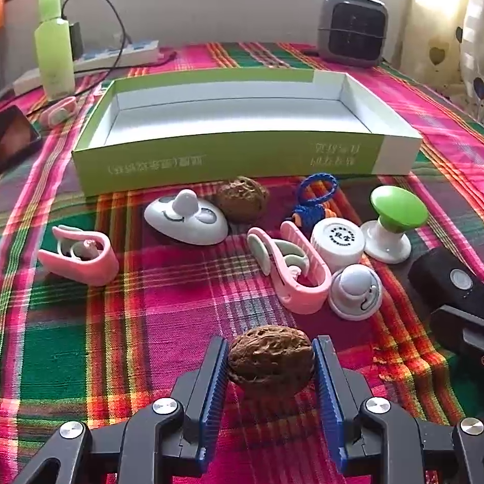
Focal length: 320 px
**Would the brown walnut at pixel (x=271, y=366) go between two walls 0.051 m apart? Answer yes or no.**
yes

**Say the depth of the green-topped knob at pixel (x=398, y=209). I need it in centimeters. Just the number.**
15.2

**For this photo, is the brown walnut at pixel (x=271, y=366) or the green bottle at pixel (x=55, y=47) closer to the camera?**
brown walnut

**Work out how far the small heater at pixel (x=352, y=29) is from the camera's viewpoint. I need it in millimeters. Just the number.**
398

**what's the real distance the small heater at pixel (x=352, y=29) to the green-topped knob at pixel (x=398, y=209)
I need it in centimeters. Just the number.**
43.7

